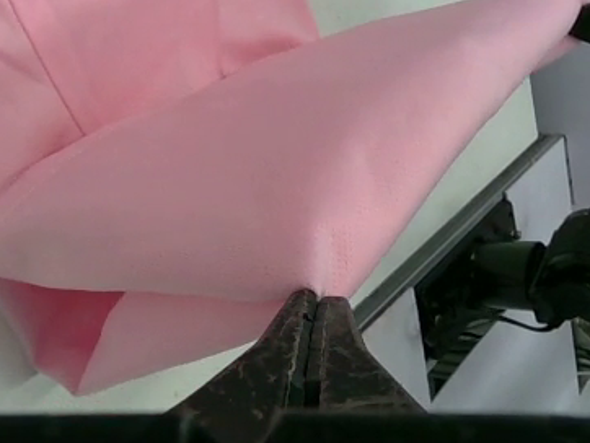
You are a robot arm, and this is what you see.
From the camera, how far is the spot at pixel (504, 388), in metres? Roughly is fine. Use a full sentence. The camera sees the spot at pixel (504, 388) at a depth of 0.66 metres.
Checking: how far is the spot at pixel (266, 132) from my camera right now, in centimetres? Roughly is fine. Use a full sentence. The camera is separated from the spot at pixel (266, 132) by 21 centimetres.
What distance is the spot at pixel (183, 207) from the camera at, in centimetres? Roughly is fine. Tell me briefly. The depth of the spot at pixel (183, 207) is 19 centimetres.
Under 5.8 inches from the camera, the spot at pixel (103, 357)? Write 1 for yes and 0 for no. 0
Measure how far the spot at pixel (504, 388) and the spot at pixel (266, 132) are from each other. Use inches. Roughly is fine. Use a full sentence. The distance of the spot at pixel (504, 388) from the spot at pixel (266, 132) is about 22 inches.
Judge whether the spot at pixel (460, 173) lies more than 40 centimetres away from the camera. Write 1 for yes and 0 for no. 1
